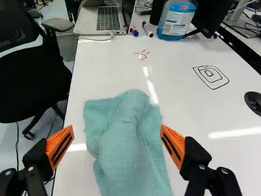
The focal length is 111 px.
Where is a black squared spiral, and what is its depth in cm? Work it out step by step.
Position in the image: (211, 77)
Endpoints: (201, 66), (221, 86)
Span in the image = sqrt((221 - 201)^2 + (86 - 66)^2) = 28 px
Real span: about 8.8 cm
Depth = focal length * real span / span in the image = 111 * 8.8 / 28 = 34.9 cm
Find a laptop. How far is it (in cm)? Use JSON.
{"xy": [103, 19], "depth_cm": 52.4}
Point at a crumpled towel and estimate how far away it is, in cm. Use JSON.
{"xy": [126, 140], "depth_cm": 17.3}
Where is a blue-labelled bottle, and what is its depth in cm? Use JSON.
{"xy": [176, 15], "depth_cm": 37.7}
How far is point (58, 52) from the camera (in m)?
0.815
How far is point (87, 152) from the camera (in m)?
0.220
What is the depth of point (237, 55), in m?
0.402
